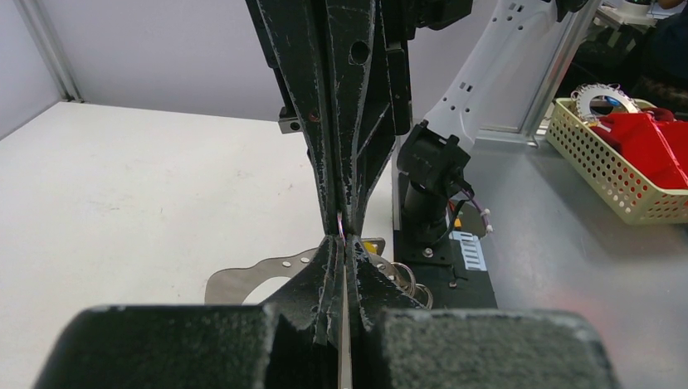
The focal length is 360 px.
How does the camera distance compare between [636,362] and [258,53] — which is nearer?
[636,362]

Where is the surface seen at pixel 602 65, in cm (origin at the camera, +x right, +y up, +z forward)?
(128.9, 64.0, 176.2)

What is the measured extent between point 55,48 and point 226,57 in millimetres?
354

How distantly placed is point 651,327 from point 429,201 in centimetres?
31.8

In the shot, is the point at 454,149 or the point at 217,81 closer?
the point at 454,149

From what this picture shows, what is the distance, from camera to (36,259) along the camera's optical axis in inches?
17.81

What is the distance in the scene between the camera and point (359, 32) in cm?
15.4

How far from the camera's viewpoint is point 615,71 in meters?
1.697

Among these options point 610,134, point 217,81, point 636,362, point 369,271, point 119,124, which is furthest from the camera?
point 217,81

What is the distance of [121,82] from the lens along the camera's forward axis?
785 mm

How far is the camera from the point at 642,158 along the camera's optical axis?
1.910 feet

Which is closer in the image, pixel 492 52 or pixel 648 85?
pixel 492 52

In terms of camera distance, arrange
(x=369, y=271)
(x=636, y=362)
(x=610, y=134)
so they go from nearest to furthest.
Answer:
(x=369, y=271), (x=636, y=362), (x=610, y=134)

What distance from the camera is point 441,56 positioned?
0.700 m

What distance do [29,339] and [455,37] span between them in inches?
30.02

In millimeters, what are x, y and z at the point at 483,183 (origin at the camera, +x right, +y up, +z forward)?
(251, 19, 645)

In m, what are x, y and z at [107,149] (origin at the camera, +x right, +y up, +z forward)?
(-0.416, 0.079, 0.634)

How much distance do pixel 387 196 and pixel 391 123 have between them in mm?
394

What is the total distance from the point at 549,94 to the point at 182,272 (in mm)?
737

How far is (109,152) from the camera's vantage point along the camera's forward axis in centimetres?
62.9

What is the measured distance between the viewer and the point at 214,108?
807mm

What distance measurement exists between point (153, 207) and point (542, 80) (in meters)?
0.742

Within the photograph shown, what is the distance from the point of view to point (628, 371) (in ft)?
1.295
